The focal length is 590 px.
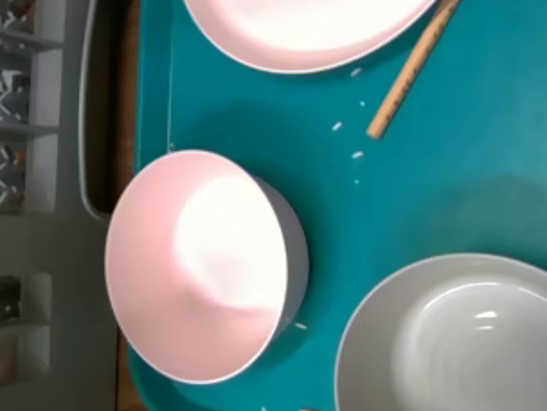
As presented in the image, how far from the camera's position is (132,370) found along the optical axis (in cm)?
36.6

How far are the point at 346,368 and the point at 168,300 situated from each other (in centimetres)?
12.8

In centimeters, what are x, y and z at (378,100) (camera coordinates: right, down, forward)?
(5.4, -5.5, 30.1)

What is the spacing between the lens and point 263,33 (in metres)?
0.33

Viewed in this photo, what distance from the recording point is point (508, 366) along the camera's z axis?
0.27 metres

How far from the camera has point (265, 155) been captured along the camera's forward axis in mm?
335

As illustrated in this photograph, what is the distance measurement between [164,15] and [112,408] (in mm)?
262

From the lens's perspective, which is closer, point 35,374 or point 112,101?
point 35,374

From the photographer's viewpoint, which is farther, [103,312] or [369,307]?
[103,312]

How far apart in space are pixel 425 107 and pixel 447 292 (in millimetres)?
90

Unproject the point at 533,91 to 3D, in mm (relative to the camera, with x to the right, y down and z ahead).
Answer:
(118, -52, 263)

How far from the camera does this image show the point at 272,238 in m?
0.33

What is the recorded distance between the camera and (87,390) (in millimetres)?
377

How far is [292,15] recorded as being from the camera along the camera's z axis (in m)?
0.32

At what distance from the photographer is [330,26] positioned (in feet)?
1.02

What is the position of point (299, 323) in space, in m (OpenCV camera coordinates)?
(0.014, 0.064, 0.322)

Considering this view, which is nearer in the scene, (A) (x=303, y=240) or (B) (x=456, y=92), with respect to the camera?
(B) (x=456, y=92)

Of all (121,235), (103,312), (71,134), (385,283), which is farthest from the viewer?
(103,312)

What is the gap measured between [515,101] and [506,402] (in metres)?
0.14

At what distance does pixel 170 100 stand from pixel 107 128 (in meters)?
0.06

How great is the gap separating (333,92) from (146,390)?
0.21 metres

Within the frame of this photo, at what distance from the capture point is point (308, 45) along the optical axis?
31.9 cm

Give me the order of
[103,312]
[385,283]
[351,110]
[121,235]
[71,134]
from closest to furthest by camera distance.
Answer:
[385,283], [351,110], [121,235], [71,134], [103,312]
